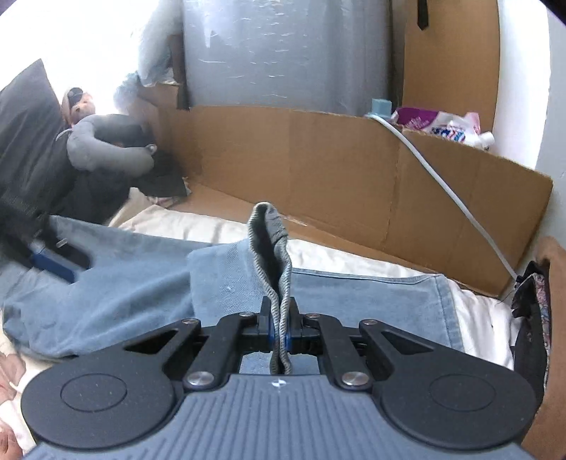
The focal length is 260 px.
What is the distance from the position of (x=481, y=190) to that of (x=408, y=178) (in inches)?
4.32

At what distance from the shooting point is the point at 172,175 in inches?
25.70

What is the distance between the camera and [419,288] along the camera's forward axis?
13.03 inches

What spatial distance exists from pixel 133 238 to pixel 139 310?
150 mm

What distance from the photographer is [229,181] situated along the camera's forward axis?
2.047 feet

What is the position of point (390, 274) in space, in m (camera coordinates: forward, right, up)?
(0.364, 0.160, -0.050)

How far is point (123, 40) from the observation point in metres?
0.486

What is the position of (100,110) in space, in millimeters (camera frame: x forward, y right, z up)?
(616, -571, 411)

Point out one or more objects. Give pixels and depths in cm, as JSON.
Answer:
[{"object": "white bedding", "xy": [474, 311], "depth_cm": 28.2}, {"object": "blue jeans", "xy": [354, 301], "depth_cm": 33.3}]

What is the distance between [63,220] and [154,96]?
1.357 ft

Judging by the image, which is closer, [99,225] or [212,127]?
[99,225]

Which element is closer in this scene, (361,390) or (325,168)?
(361,390)

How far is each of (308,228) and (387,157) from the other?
0.213m

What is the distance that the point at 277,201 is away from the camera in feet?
1.796

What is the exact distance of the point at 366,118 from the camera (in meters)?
0.343

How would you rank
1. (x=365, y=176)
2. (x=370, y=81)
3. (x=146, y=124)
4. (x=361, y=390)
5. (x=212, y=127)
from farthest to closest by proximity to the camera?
(x=146, y=124)
(x=212, y=127)
(x=370, y=81)
(x=365, y=176)
(x=361, y=390)

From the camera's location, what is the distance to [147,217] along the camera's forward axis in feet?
1.675

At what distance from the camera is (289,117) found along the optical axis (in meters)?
0.432
